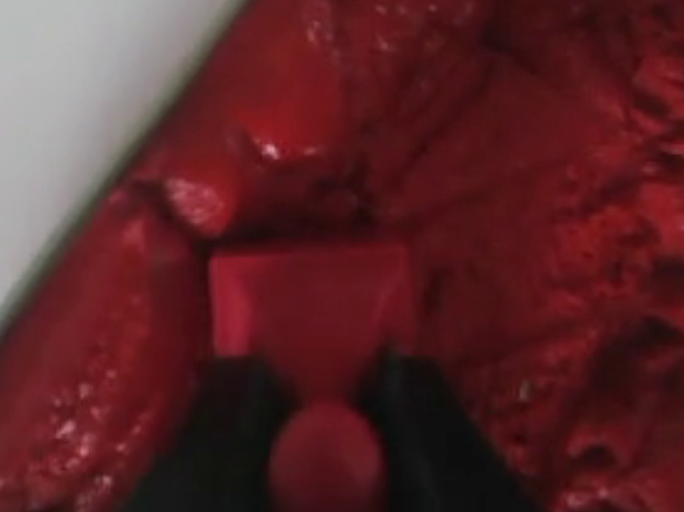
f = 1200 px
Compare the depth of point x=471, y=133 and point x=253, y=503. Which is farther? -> Point x=471, y=133
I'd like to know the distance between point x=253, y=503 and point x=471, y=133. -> 61 mm
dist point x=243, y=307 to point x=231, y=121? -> 23 mm
